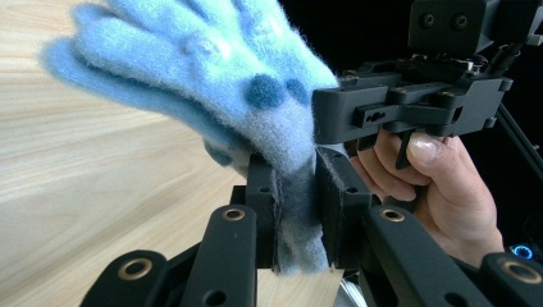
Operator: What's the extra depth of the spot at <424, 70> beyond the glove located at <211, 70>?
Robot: Roughly 78 millimetres
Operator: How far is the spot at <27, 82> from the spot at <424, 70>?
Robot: Roughly 283 millimetres
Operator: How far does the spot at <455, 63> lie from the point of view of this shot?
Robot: Roughly 167 millimetres
